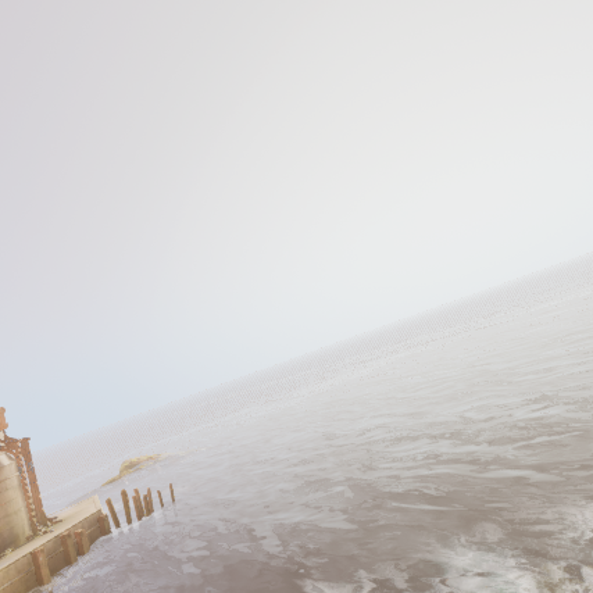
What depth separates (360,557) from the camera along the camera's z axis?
1537cm

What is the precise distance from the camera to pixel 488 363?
45.6 meters

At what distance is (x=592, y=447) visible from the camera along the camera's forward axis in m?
18.3

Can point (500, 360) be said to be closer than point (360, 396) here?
Yes

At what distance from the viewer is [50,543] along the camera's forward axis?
20.8 m

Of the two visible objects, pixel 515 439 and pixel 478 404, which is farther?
pixel 478 404

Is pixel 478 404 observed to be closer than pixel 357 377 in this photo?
Yes

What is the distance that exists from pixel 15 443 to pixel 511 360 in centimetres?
3933

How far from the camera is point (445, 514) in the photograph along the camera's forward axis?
1659 centimetres

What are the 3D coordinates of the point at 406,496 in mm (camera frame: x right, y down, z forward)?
(4207, 8020, 19265)

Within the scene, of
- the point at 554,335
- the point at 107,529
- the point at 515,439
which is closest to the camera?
the point at 515,439

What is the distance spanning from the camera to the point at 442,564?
1356 cm

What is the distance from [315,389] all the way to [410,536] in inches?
2576

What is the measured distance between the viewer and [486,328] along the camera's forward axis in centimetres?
8378

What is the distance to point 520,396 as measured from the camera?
95.8 ft

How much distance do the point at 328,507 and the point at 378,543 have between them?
5.15 meters

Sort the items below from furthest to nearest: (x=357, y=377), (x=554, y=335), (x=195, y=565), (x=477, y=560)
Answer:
(x=357, y=377)
(x=554, y=335)
(x=195, y=565)
(x=477, y=560)

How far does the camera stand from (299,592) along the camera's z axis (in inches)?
565

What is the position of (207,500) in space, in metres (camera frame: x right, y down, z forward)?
(-5.93, 13.07, 28.87)

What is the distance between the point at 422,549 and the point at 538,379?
827 inches

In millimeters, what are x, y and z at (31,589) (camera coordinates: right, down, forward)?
(-11945, 13093, 19250)

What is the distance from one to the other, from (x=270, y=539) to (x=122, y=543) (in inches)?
428

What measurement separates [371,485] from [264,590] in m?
8.18
